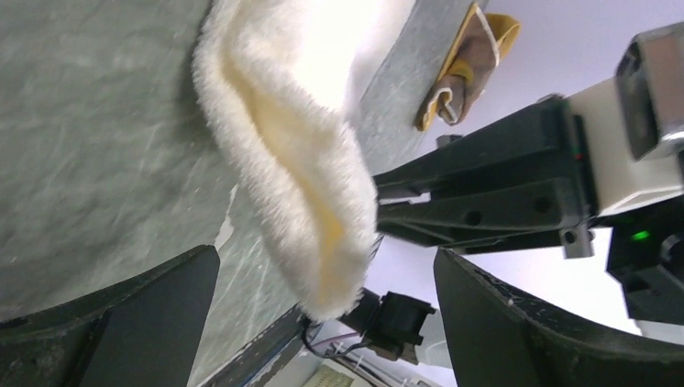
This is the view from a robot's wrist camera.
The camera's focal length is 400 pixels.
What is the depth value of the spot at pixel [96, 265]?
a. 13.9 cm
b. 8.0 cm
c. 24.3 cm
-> a
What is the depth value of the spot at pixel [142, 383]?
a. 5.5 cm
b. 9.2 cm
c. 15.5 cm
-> b
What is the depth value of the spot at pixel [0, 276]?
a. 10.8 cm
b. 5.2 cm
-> a
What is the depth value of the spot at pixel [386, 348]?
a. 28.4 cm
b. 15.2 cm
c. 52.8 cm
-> c
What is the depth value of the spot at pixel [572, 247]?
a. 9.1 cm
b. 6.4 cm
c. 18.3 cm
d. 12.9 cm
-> c
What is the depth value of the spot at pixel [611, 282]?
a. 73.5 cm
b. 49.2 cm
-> a
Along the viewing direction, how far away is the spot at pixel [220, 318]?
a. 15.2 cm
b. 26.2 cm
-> b
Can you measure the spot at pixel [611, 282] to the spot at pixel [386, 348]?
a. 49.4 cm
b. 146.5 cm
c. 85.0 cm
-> a
